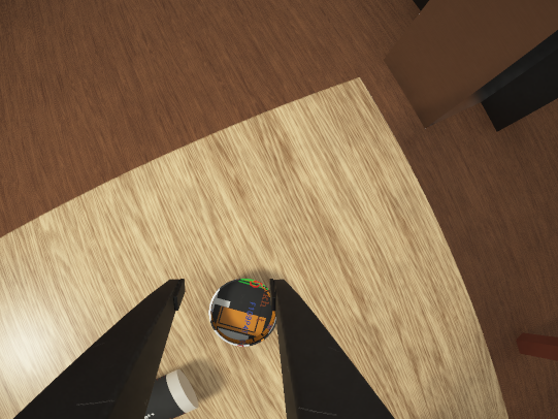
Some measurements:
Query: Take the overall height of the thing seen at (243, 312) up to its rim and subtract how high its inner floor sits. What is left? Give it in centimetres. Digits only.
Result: 2.7
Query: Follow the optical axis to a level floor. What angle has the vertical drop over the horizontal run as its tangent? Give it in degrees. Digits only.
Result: 76
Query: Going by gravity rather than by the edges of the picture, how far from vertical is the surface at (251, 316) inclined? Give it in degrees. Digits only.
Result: 90
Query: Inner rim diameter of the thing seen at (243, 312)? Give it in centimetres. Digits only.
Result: 7.9
